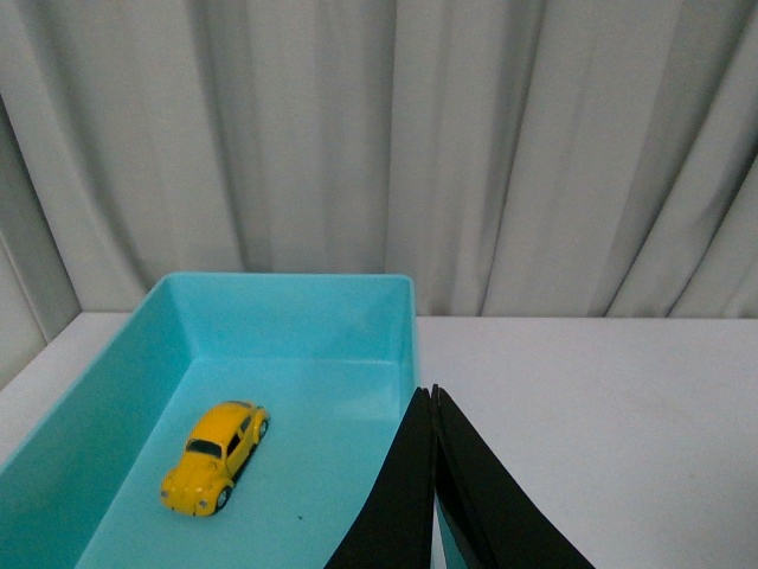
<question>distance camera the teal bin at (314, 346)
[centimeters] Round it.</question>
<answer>49 centimeters</answer>
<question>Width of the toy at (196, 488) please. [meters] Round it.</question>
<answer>0.05 meters</answer>
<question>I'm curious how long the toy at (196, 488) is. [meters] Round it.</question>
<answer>0.09 meters</answer>
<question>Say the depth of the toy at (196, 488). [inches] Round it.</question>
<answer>13 inches</answer>
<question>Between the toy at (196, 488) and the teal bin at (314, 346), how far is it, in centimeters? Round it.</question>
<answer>19 centimeters</answer>
